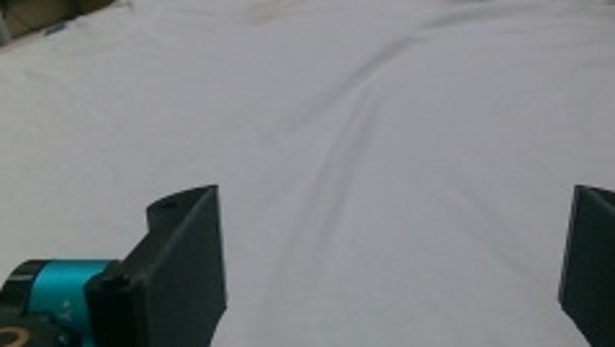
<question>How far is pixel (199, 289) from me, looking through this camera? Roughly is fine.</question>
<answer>9 centimeters.</answer>
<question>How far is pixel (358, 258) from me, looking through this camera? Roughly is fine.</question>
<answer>22 centimeters.</answer>
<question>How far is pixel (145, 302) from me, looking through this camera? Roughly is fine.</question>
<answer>7 centimeters.</answer>
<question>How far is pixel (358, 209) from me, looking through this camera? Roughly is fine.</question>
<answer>25 centimeters.</answer>
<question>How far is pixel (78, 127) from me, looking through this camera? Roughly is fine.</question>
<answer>34 centimeters.</answer>
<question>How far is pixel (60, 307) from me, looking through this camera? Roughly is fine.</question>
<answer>8 centimeters.</answer>
